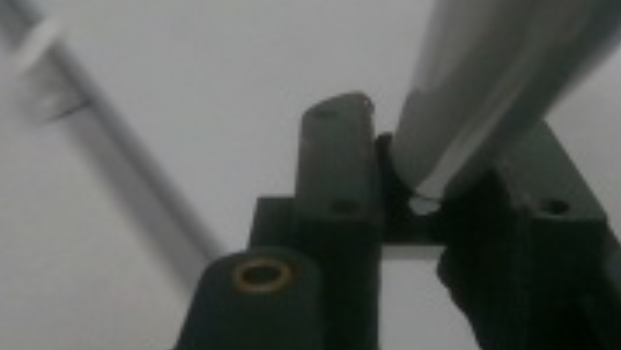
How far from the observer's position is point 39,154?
0.920 feet

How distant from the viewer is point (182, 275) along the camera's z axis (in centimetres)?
24.4

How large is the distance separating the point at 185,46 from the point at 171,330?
0.086 meters

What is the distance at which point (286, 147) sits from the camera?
20.2cm

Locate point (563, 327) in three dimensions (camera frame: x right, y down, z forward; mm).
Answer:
(26, 15, 77)

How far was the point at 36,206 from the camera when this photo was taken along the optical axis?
0.872ft

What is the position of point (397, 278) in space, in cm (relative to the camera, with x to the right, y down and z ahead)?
(2.0, 2.4, 17.7)

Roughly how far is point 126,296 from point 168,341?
0.022m

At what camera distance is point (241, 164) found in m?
0.210

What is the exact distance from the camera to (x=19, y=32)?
1.063ft

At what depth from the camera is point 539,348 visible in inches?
3.04

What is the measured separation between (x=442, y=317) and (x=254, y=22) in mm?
99

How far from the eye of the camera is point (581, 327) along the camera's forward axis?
7.6cm

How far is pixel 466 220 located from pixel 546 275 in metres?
0.019

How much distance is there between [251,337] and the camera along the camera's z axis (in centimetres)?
6.4

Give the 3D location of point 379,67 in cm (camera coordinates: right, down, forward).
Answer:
(1.8, -2.7, 18.8)
